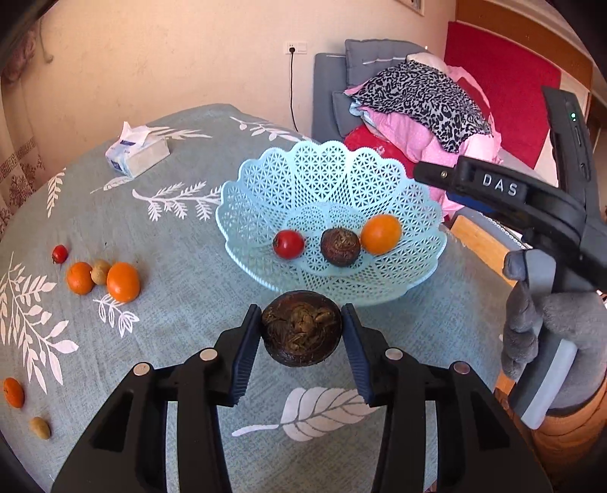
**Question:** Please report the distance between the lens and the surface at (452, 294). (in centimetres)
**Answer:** Its depth is about 18.9 centimetres.

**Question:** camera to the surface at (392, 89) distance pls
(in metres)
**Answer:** It's about 1.145 metres away.

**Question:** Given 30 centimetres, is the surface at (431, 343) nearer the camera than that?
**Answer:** yes

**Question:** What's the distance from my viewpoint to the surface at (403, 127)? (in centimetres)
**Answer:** The surface at (403, 127) sits about 109.1 centimetres away.

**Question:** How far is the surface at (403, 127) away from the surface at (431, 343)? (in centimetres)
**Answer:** Approximately 129.0 centimetres.

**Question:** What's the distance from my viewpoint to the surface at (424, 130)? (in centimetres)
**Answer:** Close to 97.0 centimetres.

